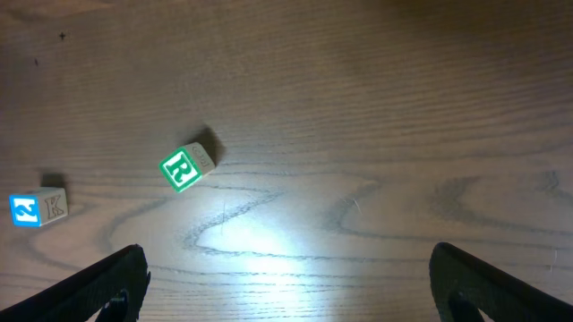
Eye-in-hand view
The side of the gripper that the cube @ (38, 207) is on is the left.
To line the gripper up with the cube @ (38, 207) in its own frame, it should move 226 mm left and 78 mm down.
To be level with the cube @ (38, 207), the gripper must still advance 149 mm.
